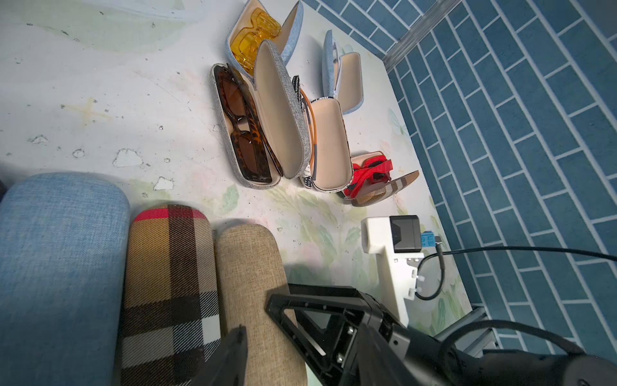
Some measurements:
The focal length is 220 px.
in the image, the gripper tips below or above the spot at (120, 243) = Below.
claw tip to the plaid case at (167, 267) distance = 121 millimetres.
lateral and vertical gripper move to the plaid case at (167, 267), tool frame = Left 101 millimetres / down 24 millimetres.
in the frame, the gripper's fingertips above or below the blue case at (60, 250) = Below.
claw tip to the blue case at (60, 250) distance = 155 millimetres.
